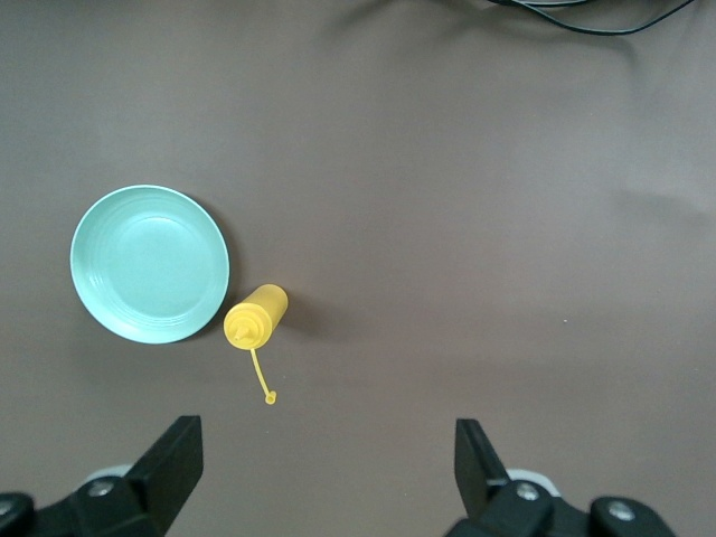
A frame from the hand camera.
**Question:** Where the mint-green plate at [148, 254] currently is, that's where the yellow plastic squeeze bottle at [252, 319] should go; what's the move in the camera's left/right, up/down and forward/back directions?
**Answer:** Left by 17.0 cm, up by 6.8 cm, forward by 13.7 cm

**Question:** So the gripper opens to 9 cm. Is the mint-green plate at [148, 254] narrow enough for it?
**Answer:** No

